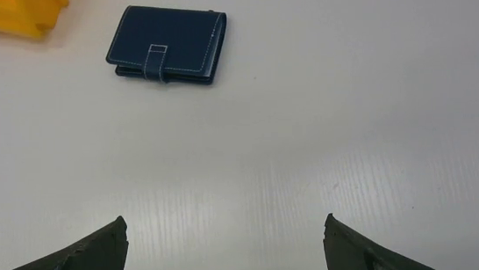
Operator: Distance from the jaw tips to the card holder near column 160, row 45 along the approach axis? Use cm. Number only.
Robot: 23.3
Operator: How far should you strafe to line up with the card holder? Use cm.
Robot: 6.7 to the left
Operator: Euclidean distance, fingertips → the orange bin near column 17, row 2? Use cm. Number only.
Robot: 34.3
